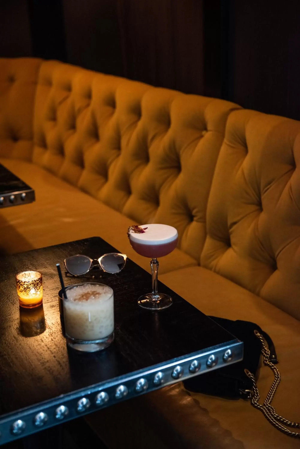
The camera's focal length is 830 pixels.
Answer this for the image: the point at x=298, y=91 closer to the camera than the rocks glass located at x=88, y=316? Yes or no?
No
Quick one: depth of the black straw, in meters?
About 1.48 m
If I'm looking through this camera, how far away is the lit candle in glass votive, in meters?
About 1.57 m
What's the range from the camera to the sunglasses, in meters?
About 1.69 m
